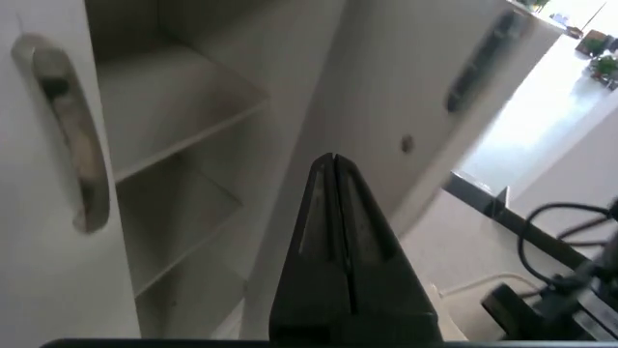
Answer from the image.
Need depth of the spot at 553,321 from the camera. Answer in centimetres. 25.2 centimetres, roughly.
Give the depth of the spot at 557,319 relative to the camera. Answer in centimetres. That's 25.2 centimetres.
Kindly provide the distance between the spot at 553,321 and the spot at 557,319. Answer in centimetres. It comes to 0.3 centimetres.
